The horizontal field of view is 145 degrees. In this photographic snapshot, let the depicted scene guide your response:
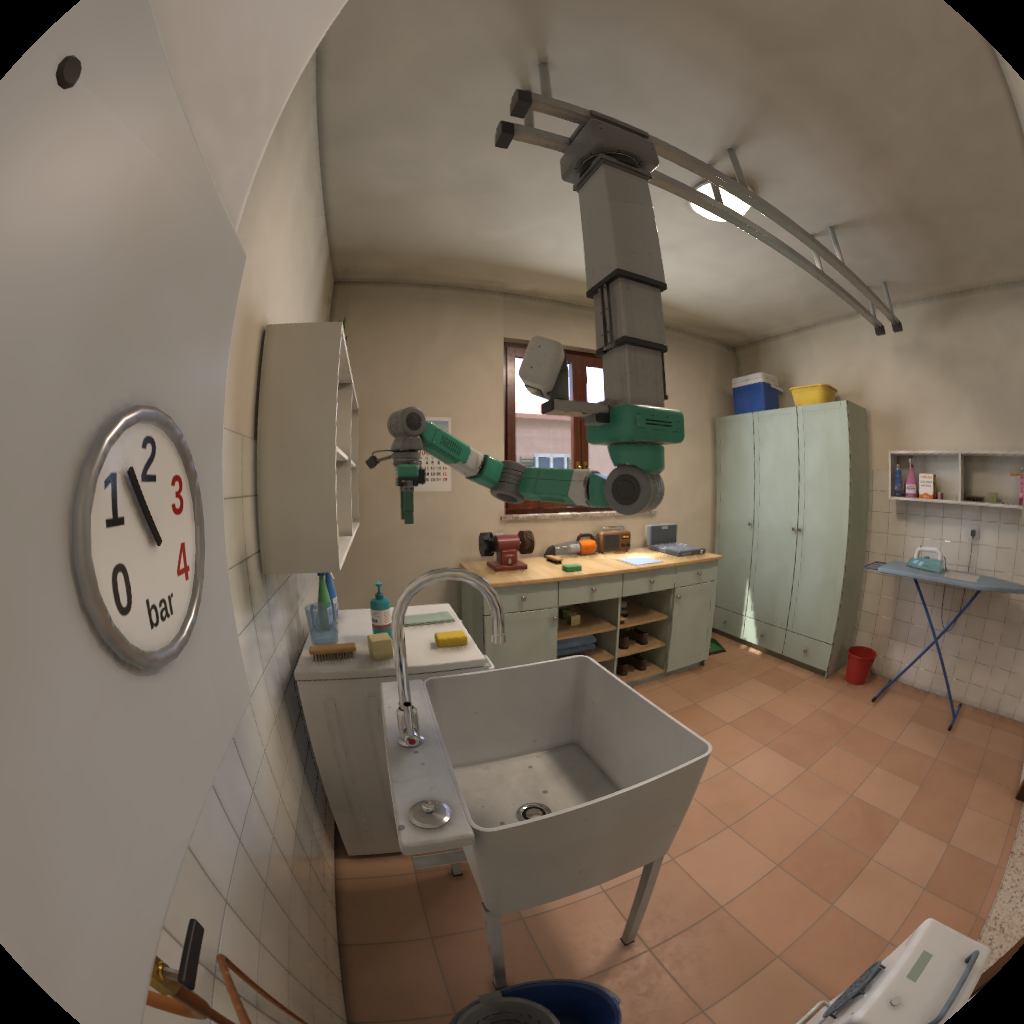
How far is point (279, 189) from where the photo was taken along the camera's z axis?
0.730 m

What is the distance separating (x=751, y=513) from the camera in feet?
9.351

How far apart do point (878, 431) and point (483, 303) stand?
2.978 metres

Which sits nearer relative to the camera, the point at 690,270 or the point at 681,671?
the point at 690,270

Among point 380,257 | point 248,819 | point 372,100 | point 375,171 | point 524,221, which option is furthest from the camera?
point 380,257

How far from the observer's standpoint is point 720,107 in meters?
0.745

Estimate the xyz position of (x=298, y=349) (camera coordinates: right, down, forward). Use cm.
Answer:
(-57.2, -43.5, 91.7)

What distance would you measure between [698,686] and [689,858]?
1.497m

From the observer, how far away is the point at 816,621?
222.9 centimetres

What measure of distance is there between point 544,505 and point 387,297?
1757 millimetres

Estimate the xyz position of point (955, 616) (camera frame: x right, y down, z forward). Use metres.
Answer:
(2.884, 0.679, 1.402)

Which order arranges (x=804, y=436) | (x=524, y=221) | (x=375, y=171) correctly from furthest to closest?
(x=804, y=436), (x=524, y=221), (x=375, y=171)

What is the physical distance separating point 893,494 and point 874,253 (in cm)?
155.9

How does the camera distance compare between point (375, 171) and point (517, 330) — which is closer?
point (375, 171)

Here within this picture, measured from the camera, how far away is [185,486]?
0.082m

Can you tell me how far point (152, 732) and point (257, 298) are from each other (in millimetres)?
1111

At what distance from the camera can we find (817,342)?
240.6 cm

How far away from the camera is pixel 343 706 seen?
3.340ft

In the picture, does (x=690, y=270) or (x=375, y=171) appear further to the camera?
(x=690, y=270)

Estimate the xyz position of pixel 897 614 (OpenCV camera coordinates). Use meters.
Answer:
(2.727, 0.725, 1.859)

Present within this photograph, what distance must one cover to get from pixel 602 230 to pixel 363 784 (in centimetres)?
175.8

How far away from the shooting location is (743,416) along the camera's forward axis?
2.864m

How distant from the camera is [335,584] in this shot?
2288 millimetres
